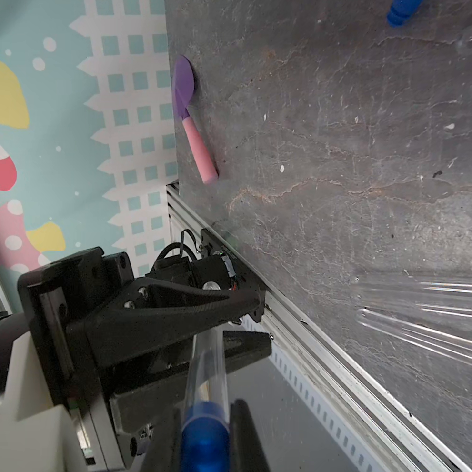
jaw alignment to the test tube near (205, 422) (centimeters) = right 0 and up 1
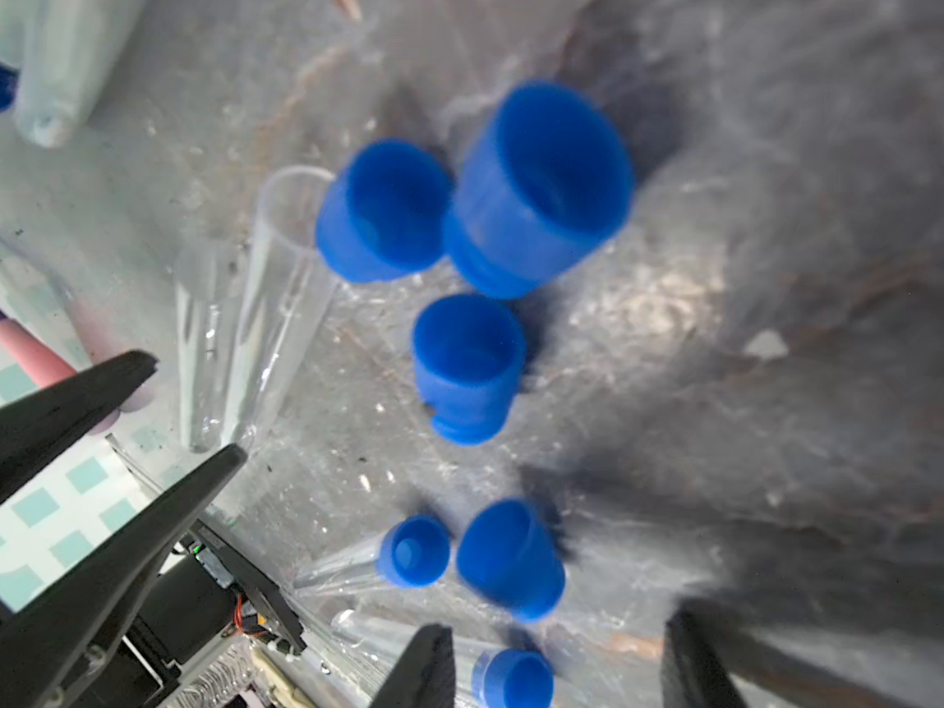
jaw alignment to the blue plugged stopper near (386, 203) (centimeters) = left 2 and up 7
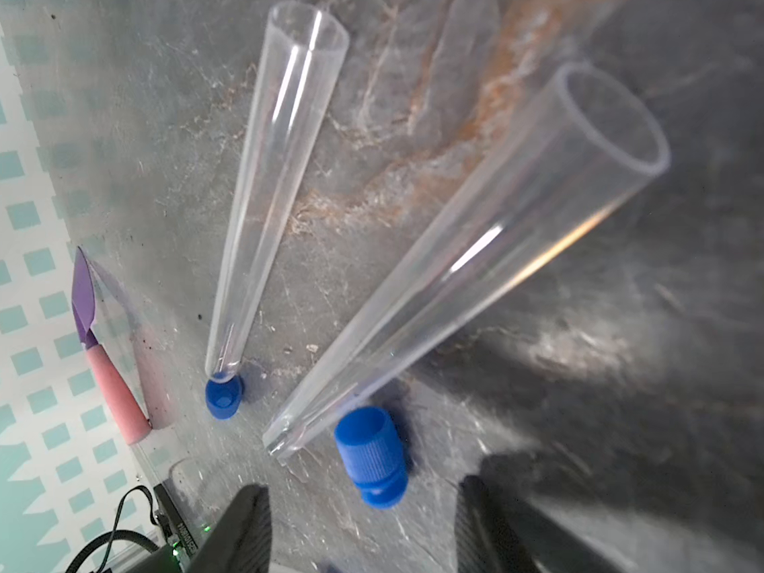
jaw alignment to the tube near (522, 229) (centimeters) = right 2 and up 6
